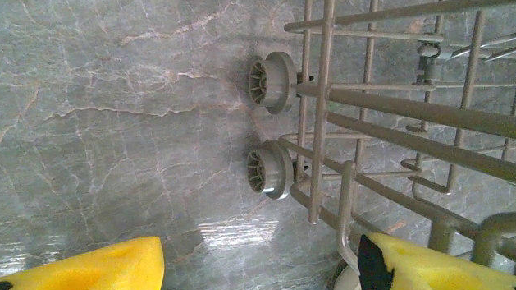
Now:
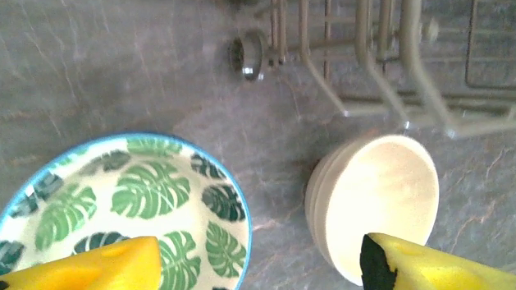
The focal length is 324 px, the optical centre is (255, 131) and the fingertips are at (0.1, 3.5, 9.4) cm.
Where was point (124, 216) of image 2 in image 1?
out of view
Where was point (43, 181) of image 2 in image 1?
out of view
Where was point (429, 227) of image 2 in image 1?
out of view
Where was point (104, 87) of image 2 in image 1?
[122, 218]
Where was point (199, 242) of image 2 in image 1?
out of view
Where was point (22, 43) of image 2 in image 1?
[33, 184]
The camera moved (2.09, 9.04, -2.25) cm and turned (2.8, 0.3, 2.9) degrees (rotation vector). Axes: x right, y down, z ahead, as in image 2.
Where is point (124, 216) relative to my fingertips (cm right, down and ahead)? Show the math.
Match in image 1: out of view, so can't triangulate
Estimated depth ≈ 20.0 cm
Right of the camera = (x - centre x) · depth / focal length = (124 - 255) · 20.0 / 324 = -8.1 cm
Down from the camera = (y - centre y) · depth / focal length = (216 - 131) · 20.0 / 324 = 5.2 cm
Offset = (right, down, depth) - fingertips = (-8.1, 5.2, 20.0) - (0.1, 3.5, 9.4) = (-8.2, 1.7, 10.6) cm
Is that point where the fingertips would close? no
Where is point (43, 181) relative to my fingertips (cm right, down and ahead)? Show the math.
Match in image 1: out of view, so can't triangulate
Estimated depth ≈ 14.0 cm
Right of the camera = (x - centre x) · depth / focal length = (43 - 255) · 14.0 / 324 = -9.2 cm
Down from the camera = (y - centre y) · depth / focal length = (181 - 131) · 14.0 / 324 = 2.2 cm
Offset = (right, down, depth) - fingertips = (-9.2, 2.2, 14.0) - (0.1, 3.5, 9.4) = (-9.3, -1.3, 4.6) cm
Is that point where the fingertips would close? no
